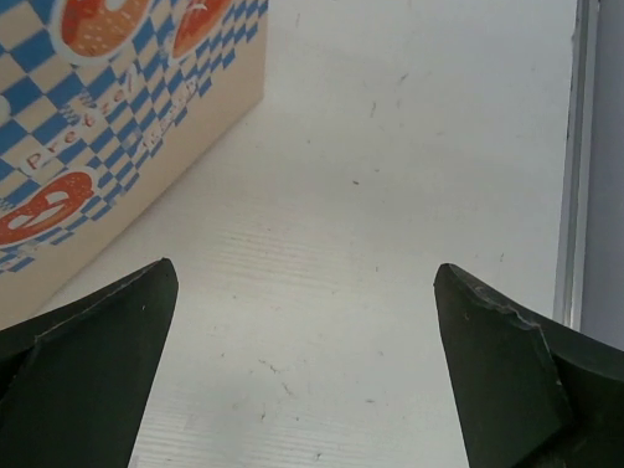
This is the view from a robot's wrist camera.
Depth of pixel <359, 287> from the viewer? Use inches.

16

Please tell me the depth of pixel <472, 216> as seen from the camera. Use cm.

42

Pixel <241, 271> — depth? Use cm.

38

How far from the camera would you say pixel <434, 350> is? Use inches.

16

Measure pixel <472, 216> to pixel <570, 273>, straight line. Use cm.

11

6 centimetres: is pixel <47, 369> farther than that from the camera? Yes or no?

yes

